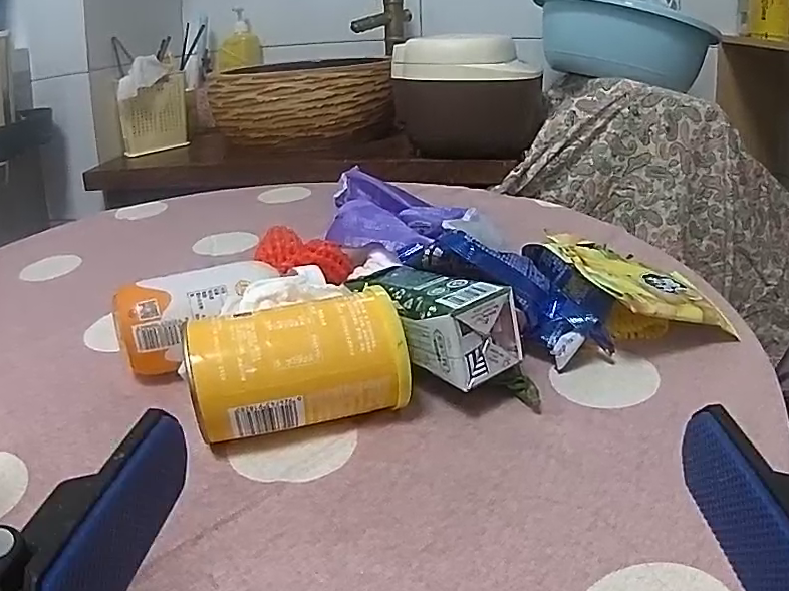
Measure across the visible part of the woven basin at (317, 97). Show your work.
Actual span: about 13.2 cm
Opposite edges: (298, 63), (301, 141)
Apparent span = sqrt((301 - 298)^2 + (141 - 63)^2) = 78 px
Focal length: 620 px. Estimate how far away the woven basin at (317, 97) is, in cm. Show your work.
Depth = focal length * actual span / apparent span = 620 * 13.2 / 78 = 104.9 cm
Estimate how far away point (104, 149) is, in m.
1.096
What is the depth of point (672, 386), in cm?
35.0
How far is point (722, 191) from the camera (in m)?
0.927
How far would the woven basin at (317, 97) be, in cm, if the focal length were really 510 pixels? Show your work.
Depth = focal length * actual span / apparent span = 510 * 13.2 / 78 = 86.3 cm
